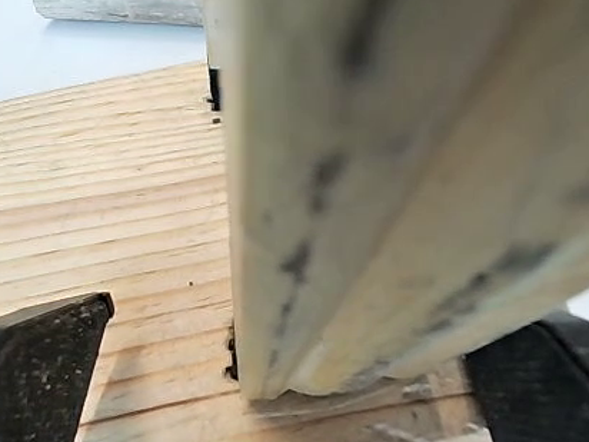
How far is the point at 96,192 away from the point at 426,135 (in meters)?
0.120

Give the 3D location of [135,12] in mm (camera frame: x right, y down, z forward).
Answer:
(-86, -111, 244)

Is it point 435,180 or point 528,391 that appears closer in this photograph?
point 435,180

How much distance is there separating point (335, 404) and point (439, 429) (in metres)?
0.021

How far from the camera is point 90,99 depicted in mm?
174

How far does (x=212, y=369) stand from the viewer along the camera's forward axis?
93 mm

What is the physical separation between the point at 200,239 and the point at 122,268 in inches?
0.90

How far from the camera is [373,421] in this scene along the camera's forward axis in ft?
0.275

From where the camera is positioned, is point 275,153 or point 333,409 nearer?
point 275,153

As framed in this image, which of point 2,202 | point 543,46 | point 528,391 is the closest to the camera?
point 543,46

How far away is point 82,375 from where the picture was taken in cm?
8.1

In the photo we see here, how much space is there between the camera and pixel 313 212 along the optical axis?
4.7cm

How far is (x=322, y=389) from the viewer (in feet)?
0.272

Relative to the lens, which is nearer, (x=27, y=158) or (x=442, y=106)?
(x=442, y=106)

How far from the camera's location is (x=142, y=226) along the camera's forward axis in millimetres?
126

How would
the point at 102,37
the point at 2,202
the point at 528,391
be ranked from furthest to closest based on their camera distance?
1. the point at 102,37
2. the point at 2,202
3. the point at 528,391

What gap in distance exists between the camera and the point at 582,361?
62mm

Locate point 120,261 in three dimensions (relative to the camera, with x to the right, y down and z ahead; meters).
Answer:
(-0.048, 0.011, 0.117)

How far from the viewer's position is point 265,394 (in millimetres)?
86

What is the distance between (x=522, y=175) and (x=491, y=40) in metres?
0.013

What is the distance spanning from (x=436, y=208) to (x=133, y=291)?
8.8 cm

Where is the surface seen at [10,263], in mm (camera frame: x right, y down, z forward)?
(-80, 12, 117)

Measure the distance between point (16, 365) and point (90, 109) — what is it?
12.9 cm
